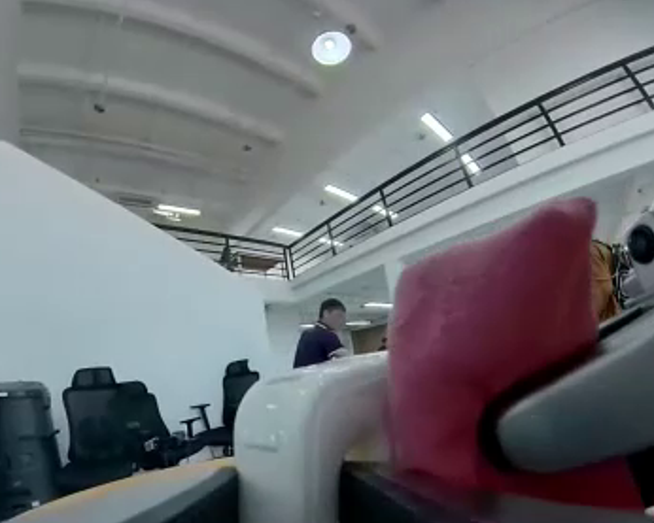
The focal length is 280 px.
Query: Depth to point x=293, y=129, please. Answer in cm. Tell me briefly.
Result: Point x=293, y=129 sits 663.4cm from the camera.
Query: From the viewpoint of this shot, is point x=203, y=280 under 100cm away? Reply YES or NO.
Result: NO
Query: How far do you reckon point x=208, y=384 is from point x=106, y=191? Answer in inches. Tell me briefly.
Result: Point x=208, y=384 and point x=106, y=191 are 252.8in apart.
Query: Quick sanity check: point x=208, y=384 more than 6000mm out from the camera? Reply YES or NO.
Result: NO
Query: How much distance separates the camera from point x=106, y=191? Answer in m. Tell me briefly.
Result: Looking through the camera, point x=106, y=191 is about 6.152m away.
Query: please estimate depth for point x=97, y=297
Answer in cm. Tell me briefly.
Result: In this image, the depth of point x=97, y=297 is roughly 219.6cm.
